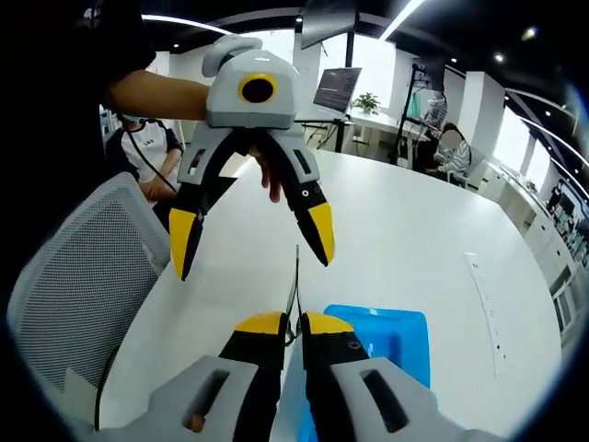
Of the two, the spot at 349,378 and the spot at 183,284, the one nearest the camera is the spot at 349,378.
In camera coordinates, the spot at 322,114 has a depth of 29.9 in.
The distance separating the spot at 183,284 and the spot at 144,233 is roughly 4.1 in.
